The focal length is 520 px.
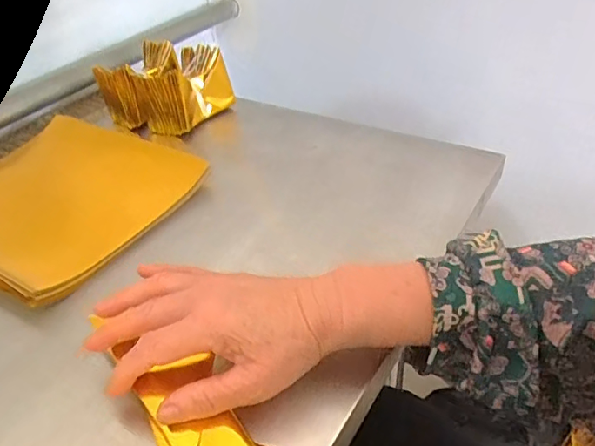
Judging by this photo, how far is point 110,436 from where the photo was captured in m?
0.327

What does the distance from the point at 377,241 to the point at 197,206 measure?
7.43 inches

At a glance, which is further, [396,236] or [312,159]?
[312,159]

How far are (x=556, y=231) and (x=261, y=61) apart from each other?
60.1 cm

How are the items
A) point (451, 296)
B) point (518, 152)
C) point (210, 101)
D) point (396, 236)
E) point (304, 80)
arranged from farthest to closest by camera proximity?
point (304, 80), point (518, 152), point (210, 101), point (396, 236), point (451, 296)

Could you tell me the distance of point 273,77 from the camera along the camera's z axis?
0.983 m

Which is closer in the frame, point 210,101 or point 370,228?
point 370,228

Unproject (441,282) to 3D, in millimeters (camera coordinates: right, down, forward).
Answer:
(91, 38, 327)

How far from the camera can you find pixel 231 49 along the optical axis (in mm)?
973

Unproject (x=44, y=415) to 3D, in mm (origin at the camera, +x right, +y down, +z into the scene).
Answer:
(-169, 128, 346)

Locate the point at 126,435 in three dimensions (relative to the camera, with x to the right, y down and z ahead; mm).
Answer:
(-108, 134, 326)

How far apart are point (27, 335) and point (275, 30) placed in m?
0.667

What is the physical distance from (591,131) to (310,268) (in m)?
0.528

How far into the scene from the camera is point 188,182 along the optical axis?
0.529 meters

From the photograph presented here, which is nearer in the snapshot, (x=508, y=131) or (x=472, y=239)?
(x=472, y=239)

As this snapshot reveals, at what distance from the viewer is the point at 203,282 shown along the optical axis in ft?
1.114

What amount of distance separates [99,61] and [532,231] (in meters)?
0.734

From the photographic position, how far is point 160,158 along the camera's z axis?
0.545 m

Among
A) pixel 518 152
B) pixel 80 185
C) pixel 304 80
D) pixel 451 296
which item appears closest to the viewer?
pixel 451 296

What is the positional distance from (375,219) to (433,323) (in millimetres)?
170

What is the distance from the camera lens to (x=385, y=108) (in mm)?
914

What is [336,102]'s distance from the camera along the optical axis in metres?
0.949

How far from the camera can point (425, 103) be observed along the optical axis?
0.857 metres
